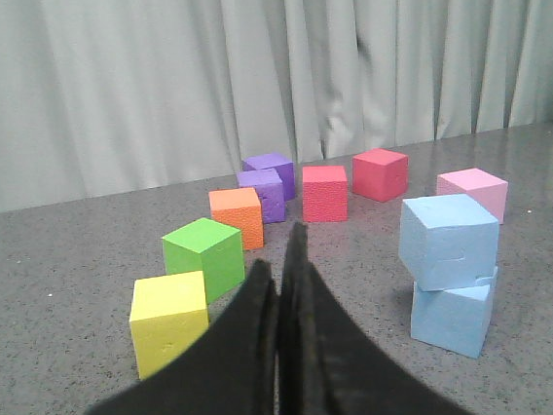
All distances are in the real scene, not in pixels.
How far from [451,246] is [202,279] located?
215mm

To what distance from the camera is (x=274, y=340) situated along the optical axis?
0.334 feet

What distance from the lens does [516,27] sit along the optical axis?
37.71 inches

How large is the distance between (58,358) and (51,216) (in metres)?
0.34

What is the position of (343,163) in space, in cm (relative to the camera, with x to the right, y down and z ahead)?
(12.5, -8.3, 88.5)

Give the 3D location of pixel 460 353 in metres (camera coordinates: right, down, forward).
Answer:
(0.158, 0.124, 0.414)

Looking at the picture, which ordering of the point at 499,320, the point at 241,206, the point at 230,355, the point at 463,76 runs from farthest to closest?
1. the point at 463,76
2. the point at 241,206
3. the point at 499,320
4. the point at 230,355

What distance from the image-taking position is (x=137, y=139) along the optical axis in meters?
0.78

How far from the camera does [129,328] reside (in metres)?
0.47

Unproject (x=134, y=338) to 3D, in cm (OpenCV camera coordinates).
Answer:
(-11.3, 10.4, 39.0)

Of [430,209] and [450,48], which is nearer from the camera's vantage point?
[430,209]

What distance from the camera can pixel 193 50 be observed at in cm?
75.9

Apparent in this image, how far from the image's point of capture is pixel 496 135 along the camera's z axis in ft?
3.23

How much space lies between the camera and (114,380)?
41.3 cm

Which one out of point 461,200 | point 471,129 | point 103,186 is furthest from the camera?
point 471,129

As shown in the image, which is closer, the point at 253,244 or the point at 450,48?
the point at 253,244

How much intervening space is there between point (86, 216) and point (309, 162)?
1.314 ft

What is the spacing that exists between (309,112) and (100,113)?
35.1 centimetres

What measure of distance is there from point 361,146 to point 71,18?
1.785 feet

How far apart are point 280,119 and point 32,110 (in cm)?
39.1

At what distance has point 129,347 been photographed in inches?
17.67

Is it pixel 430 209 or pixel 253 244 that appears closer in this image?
pixel 430 209

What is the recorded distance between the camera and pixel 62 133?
745mm
